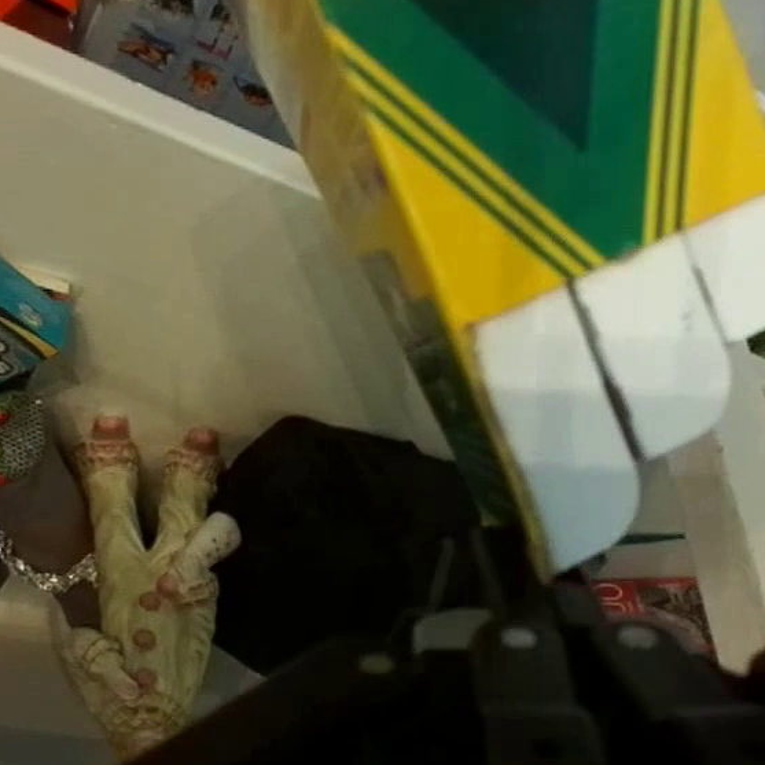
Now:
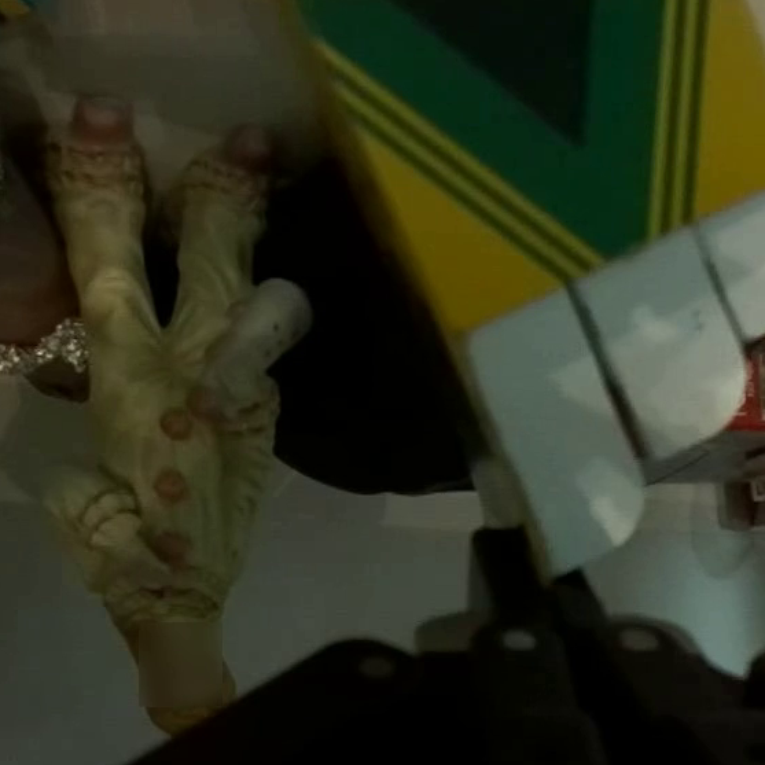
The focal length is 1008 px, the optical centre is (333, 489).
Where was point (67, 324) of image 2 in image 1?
[89, 557]
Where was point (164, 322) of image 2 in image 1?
[147, 546]
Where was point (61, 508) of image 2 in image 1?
[72, 654]
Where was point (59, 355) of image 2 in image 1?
[83, 577]
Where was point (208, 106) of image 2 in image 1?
[171, 415]
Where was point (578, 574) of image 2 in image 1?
on the gripper
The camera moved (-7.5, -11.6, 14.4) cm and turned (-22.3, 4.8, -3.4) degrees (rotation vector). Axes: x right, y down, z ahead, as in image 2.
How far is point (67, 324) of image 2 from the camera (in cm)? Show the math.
Match in image 1: (89, 557)
Lens distortion: small
Corrected for the turn = (89, 557) rotated by (22.3, -4.8, 3.4) degrees = (-11, 130)
Parallax in y = 130 - 324 = -194 px
Pixels from centre = 130 - 489 = -359 px
Depth = (focal length × move down - pixels from centre × move ahead) / parallax = (1008 × (-11.6) - (-359) × 14.4) / (-194) = (-11692.8 - (-5169.6)) / (-194) = -6523.2 / (-194) = 33.6 cm
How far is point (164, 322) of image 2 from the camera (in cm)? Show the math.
Match in image 1: (147, 546)
Lens distortion: small
Corrected for the turn = (147, 546) rotated by (22.3, -4.8, 3.4) degrees = (52, 122)
Parallax in y = 122 - 322 = -200 px
Pixels from centre = 122 - 489 = -367 px
Depth = (focal length × move down - pixels from centre × move ahead) / parallax = (1008 × (-11.6) - (-367) × 14.4) / (-200) = (-11692.8 - (-5284.8)) / (-200) = -6408 / (-200) = 32.0 cm
